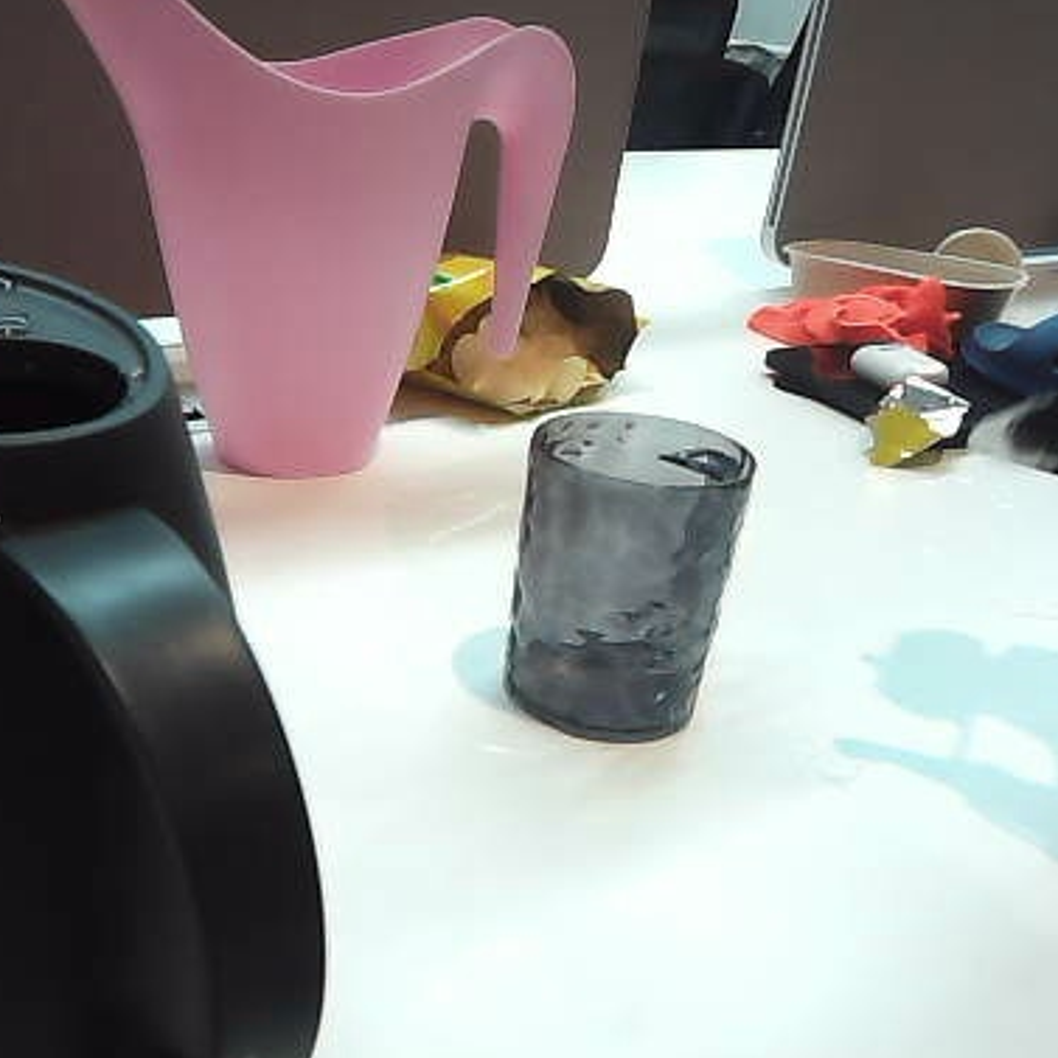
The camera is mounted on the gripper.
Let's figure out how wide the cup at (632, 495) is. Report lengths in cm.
7.0
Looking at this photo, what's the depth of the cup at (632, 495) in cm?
41.1
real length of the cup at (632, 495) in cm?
11.6
